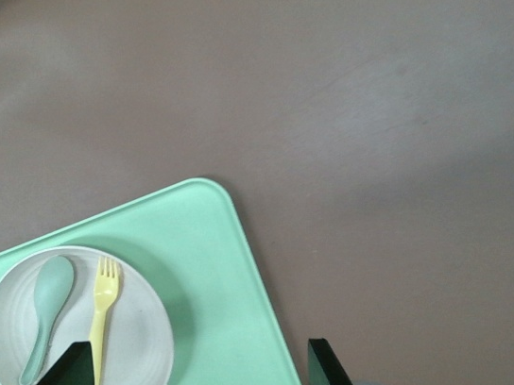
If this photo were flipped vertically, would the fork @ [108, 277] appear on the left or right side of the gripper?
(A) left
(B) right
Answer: (A)
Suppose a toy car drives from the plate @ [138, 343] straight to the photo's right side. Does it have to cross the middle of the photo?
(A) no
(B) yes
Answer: (B)
